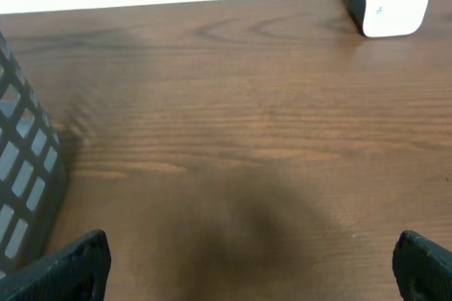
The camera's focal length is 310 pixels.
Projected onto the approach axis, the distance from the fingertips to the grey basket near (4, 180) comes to 10 centimetres.
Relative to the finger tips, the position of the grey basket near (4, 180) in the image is higher.
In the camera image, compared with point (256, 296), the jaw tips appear higher.
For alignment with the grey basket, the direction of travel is left.
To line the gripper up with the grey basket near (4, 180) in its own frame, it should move 17 centimetres to the left and 5 centimetres down.
